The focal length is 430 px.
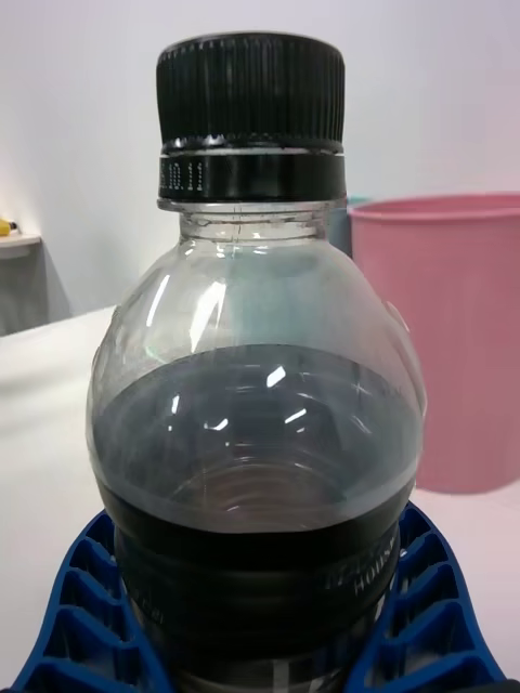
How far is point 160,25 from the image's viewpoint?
660 mm

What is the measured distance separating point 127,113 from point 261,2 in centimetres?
40.0

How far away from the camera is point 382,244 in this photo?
30.1cm

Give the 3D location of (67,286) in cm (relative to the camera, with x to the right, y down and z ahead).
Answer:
(-64.0, -21.6, 144.6)

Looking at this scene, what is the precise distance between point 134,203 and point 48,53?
451 mm

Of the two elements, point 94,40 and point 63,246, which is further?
point 63,246

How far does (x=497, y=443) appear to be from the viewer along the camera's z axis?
326 mm

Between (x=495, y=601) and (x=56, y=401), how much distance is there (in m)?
0.520

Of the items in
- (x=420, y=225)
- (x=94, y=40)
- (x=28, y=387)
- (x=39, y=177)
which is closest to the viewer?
(x=420, y=225)

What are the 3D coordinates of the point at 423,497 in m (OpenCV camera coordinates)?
(0.136, 0.120, 0.343)

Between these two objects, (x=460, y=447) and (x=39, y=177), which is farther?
(x=39, y=177)

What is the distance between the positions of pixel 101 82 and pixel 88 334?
0.513 metres

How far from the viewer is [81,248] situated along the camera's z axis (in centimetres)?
123.2

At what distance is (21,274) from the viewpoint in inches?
75.23

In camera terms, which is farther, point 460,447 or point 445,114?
point 445,114

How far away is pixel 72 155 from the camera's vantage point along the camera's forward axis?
1075mm

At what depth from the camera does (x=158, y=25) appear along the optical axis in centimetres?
66.4

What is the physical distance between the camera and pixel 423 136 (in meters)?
0.420

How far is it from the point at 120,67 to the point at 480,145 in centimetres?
69.1

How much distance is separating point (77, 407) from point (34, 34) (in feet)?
3.274

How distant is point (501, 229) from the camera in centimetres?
25.8

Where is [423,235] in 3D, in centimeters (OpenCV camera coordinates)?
(10.9, -7.4, 27.6)

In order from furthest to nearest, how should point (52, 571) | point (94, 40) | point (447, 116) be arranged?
1. point (94, 40)
2. point (447, 116)
3. point (52, 571)
